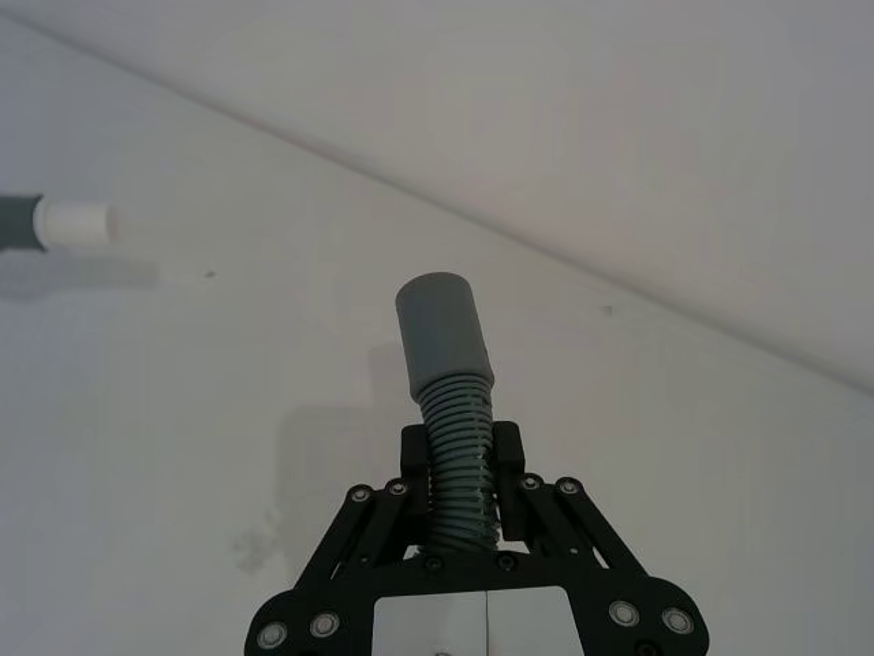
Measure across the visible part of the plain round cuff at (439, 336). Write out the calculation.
Actual size ≈ 3.4 cm
Endpoints: (425, 275), (449, 375)
Size in the image = √((449 − 425)² + (375 − 275)²) = 103 px
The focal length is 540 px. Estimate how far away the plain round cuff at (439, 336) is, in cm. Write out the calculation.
Distance from the camera = focal length × actual size ÷ size in the image = 540 × 3.4 ÷ 103 = 17.8 cm
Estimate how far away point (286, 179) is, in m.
0.379
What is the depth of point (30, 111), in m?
0.385
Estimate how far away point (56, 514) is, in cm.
22.1
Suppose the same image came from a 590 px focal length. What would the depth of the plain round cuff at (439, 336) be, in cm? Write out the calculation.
Distance from the camera = focal length × actual size ÷ size in the image = 590 × 3.4 ÷ 103 = 19.5 cm
